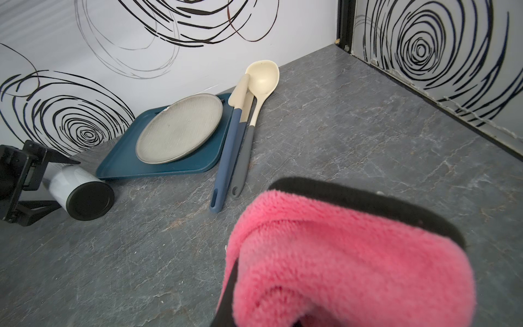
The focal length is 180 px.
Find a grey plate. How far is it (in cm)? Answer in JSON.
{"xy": [180, 128], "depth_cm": 41.0}
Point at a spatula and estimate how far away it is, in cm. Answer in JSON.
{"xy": [229, 147], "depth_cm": 30.0}
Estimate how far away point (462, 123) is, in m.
0.238
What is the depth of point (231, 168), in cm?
28.8
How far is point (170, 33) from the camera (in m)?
0.422
